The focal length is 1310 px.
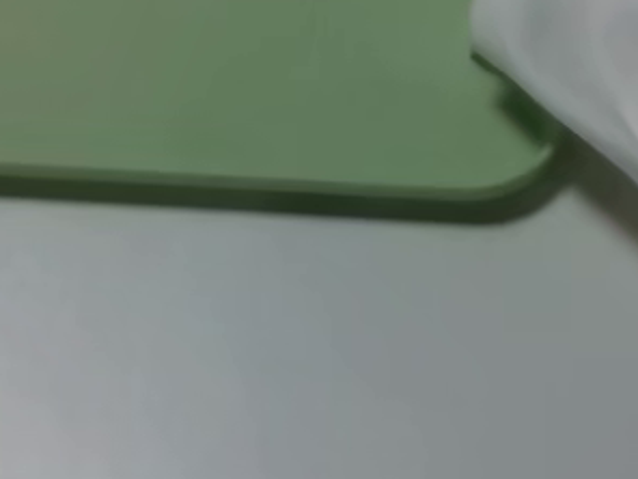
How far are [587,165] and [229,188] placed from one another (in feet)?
0.369

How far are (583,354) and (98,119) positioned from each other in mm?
169

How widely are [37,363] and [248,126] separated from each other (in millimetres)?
100

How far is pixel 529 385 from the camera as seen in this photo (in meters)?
0.372

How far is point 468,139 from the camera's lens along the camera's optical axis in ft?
1.360

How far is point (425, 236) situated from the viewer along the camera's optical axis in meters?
0.398

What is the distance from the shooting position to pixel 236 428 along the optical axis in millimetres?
369

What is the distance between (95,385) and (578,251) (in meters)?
0.147

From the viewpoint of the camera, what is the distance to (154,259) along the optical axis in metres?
0.396

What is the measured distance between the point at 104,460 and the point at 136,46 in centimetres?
14.3

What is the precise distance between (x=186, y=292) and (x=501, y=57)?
0.119m

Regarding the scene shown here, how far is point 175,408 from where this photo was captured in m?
0.372

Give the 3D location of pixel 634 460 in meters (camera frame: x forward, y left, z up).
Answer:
(0.360, -0.087, -0.061)

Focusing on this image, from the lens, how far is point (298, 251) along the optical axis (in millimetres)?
397

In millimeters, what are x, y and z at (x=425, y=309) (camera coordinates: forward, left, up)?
(386, -31, -21)

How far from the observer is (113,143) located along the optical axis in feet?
1.365

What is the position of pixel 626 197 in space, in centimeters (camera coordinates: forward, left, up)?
(40.2, -9.5, 1.3)

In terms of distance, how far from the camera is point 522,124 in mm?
417
